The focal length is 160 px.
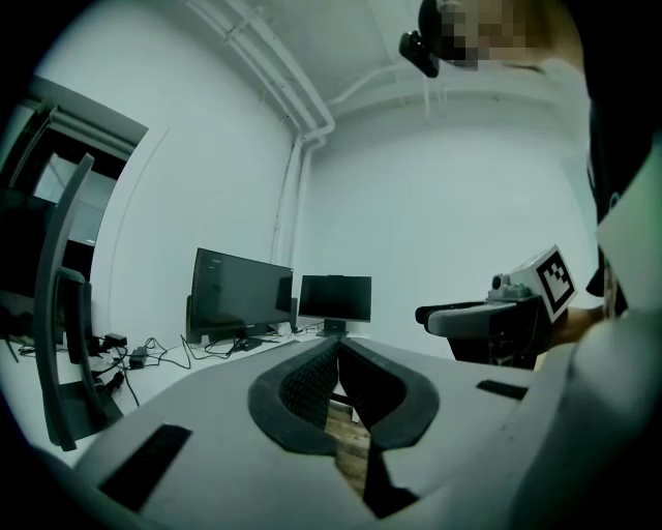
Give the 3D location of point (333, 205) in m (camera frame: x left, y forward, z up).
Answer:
(0.003, 1.460, 0.565)

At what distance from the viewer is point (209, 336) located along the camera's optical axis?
0.620 meters

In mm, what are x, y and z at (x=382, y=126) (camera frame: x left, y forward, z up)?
(-571, 1459, 1626)

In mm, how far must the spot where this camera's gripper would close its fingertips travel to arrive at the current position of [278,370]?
58

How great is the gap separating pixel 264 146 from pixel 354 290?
4.601ft

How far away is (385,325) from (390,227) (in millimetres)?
788

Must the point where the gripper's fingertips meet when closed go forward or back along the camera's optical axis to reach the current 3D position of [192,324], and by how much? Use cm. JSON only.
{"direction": "forward", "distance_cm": 38.6}

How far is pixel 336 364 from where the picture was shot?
4.03 inches

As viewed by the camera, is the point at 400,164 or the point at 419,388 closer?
the point at 419,388

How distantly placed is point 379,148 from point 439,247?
120.4cm

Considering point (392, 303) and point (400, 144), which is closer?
point (392, 303)

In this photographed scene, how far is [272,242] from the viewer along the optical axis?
1.209 metres

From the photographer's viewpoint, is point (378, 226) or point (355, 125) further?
point (355, 125)

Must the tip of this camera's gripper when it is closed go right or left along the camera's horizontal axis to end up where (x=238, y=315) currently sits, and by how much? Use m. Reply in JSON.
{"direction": "left", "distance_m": 0.486}

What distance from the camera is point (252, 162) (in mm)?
1005

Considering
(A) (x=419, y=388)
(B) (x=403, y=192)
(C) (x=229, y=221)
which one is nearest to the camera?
(A) (x=419, y=388)

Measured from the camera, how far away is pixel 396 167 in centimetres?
130.2

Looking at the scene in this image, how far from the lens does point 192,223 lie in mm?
668

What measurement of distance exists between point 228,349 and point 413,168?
1913 millimetres

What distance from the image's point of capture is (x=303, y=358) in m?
0.078

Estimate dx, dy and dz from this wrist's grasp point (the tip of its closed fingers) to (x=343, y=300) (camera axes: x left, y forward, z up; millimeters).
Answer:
(-63, 980, -209)

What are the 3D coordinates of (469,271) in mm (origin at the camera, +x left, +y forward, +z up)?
(-1006, 953, -59)

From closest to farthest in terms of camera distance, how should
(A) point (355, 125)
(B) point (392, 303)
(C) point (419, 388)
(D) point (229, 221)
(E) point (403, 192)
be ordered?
(C) point (419, 388) → (D) point (229, 221) → (B) point (392, 303) → (E) point (403, 192) → (A) point (355, 125)

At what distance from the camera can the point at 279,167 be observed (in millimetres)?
1267

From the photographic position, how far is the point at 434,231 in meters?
1.096

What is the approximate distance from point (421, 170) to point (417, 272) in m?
0.954

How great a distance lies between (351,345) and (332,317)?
1.034m
